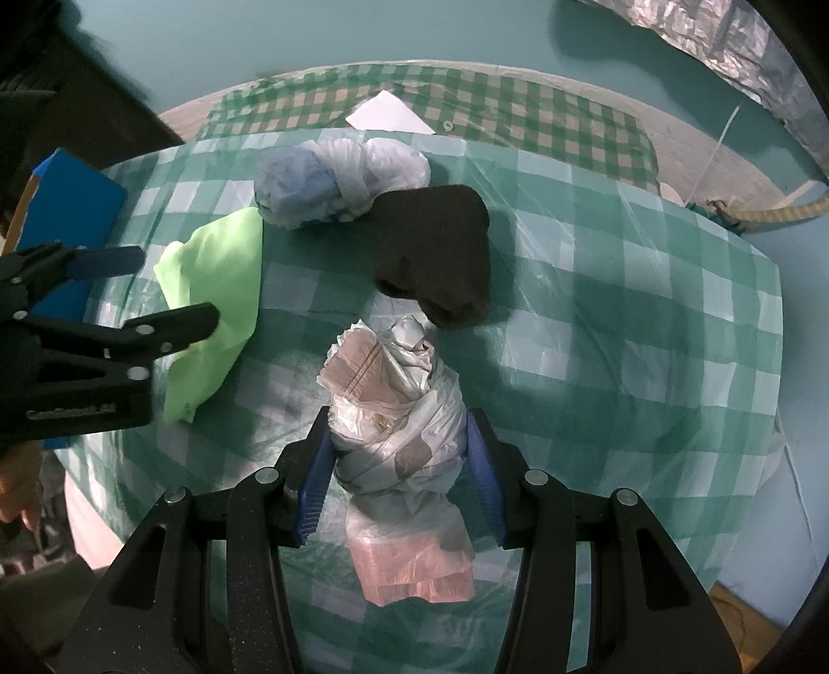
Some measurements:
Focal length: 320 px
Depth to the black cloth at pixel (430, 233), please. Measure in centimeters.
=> About 11.8 cm from the camera.
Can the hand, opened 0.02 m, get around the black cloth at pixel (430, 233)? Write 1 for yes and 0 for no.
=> 0
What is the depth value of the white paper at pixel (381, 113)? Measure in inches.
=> 21.7 in, roughly.
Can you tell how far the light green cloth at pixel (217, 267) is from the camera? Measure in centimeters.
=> Depth: 17.3 cm.
